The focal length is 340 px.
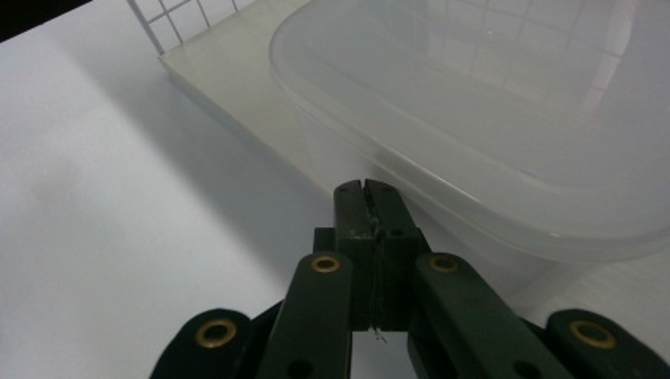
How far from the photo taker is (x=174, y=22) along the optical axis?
0.943 feet

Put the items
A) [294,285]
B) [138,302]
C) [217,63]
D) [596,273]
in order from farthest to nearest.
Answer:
[217,63] > [138,302] > [596,273] > [294,285]

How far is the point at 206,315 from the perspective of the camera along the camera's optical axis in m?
0.06

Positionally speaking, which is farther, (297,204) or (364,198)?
(297,204)

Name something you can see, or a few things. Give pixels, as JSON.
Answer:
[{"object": "clear plastic container", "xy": [489, 119]}]

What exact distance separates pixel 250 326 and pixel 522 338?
44mm

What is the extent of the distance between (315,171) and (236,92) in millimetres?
78

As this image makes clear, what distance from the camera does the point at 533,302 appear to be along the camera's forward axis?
118 mm

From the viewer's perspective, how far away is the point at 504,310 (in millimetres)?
59

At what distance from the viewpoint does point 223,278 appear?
156mm

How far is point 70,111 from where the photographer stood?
23.8 cm

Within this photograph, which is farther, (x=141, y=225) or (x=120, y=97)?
(x=120, y=97)

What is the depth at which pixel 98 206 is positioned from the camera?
188mm

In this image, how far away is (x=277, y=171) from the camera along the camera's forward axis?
7.34 inches

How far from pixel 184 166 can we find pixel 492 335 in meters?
0.18

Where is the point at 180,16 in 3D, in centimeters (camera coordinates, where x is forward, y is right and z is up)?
(29.3, -13.2, 14.9)

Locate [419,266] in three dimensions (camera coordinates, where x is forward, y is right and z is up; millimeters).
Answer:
(72, 18, -16)

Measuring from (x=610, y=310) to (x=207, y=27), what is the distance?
289mm
